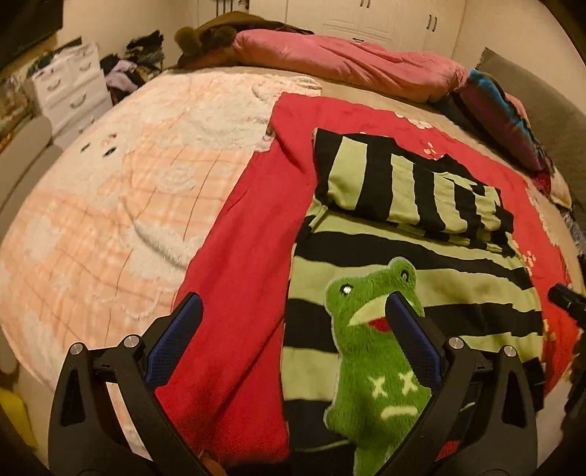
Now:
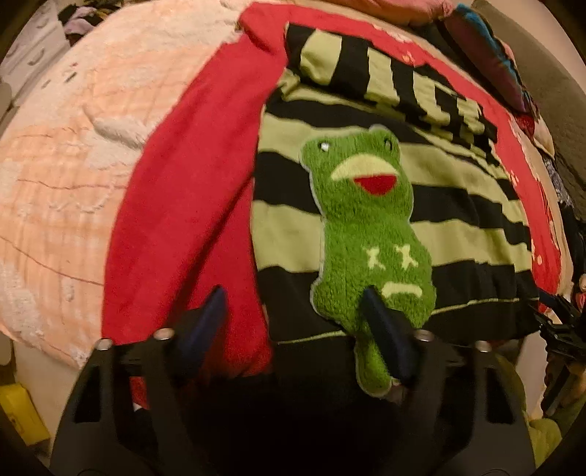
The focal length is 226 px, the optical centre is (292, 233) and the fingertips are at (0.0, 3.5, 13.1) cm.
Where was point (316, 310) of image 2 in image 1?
[327, 427]
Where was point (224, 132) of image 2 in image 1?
[257, 274]
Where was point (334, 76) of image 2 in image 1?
[359, 202]
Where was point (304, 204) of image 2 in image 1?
[324, 346]
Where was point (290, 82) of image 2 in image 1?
[319, 213]
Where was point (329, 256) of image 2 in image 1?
[341, 391]
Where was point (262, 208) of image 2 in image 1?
[289, 352]
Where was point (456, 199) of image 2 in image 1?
[465, 313]
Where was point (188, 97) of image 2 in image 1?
[223, 222]
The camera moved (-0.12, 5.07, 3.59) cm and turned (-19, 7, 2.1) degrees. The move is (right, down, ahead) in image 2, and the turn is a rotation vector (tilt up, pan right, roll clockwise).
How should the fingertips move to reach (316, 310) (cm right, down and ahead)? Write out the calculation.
Same point in image 1: (327, 427)
Lens distortion: too large to triangulate
Depth ≈ 12.2 cm
Right of the camera ≈ 1.4 cm
Down from the camera ≈ 4.4 cm
Offset = (right, down, depth) - fingertips = (1.4, 4.4, 12.2) - (0.0, 3.5, 13.1) = (1.4, 0.9, -0.9) cm
Is that point where the fingertips would close? yes
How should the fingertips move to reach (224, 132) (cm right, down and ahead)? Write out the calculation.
Same point in image 1: (257, 274)
Lens distortion: too large to triangulate
Depth ≈ 16.3 cm
Right of the camera ≈ -5.5 cm
Down from the camera ≈ -8.1 cm
Offset = (right, down, depth) - fingertips = (-5.5, -8.1, 16.3) - (0.0, 3.5, 13.1) = (-5.5, -11.6, 3.2) cm
Is that point where the fingertips would close? no
